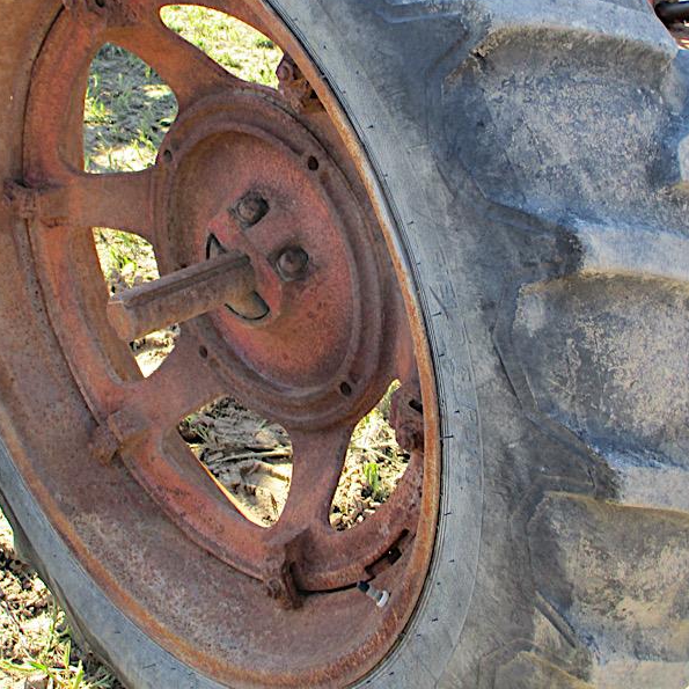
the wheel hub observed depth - 2.04 metres
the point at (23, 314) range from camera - 2.23 metres
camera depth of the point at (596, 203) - 1.55 metres
